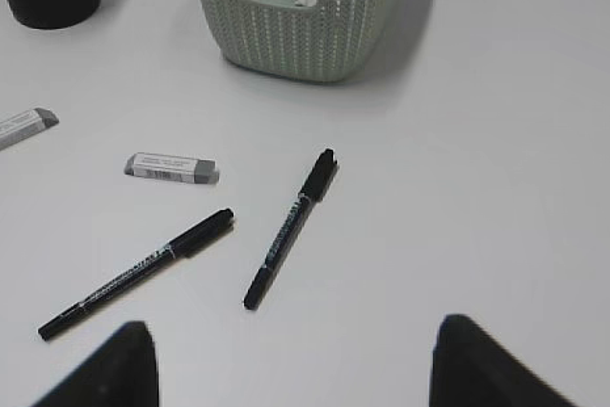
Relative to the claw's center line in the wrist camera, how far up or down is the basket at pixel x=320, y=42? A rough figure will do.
6 millimetres up.
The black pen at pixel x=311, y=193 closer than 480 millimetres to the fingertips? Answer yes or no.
Yes.
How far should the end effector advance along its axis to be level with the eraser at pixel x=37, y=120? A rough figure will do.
Around 375 millimetres.
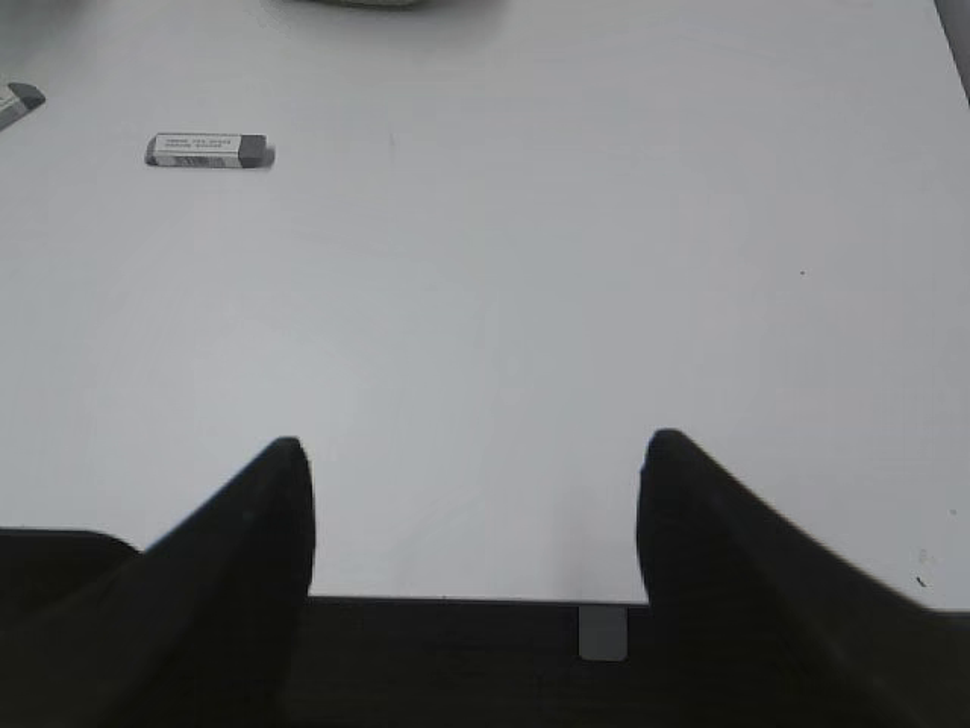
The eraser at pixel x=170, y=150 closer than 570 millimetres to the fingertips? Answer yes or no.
Yes.
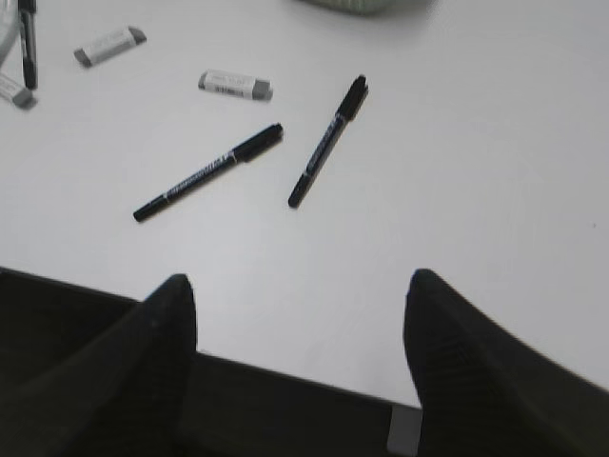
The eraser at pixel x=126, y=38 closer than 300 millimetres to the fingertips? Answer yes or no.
No.
